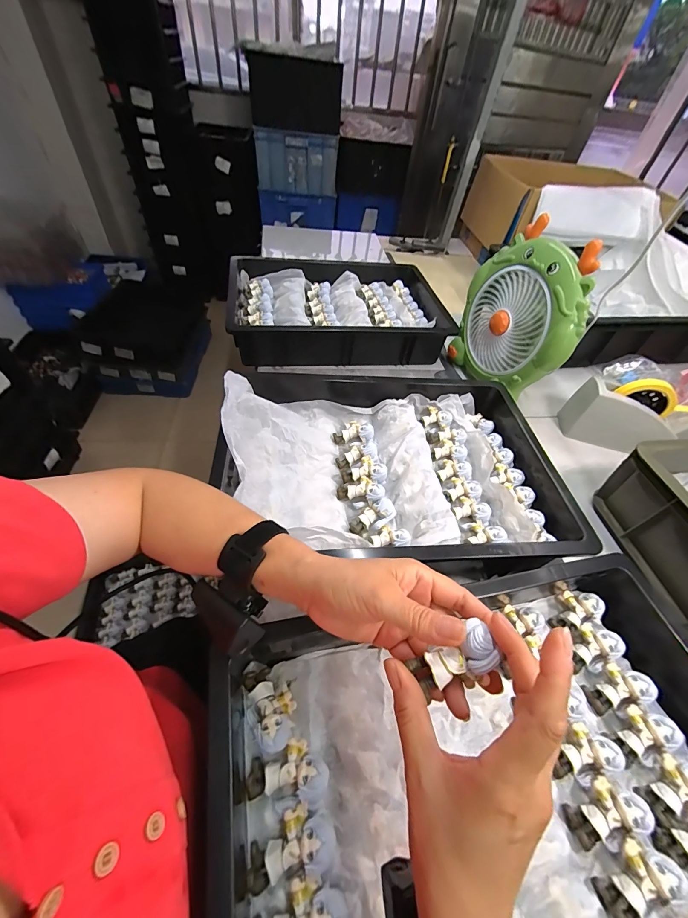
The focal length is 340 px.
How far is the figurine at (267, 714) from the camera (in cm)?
29.5
